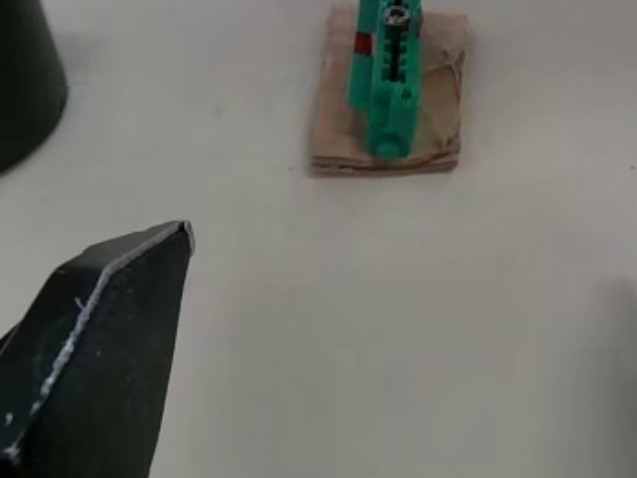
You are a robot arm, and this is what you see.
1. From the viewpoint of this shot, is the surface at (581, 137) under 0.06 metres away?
nope
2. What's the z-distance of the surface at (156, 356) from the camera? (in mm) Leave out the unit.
95
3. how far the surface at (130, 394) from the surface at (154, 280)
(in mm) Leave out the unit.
16
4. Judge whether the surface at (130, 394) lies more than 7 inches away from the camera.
nope
